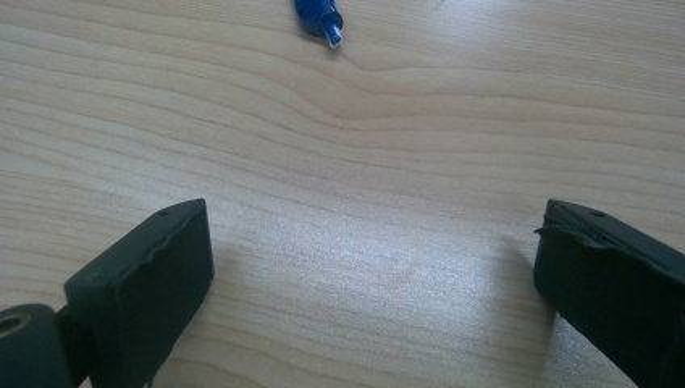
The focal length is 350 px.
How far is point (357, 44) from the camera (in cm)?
14.1
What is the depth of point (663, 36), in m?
0.142
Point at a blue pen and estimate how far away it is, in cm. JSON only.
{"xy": [320, 16], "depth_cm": 13.6}
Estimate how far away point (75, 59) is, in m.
0.139
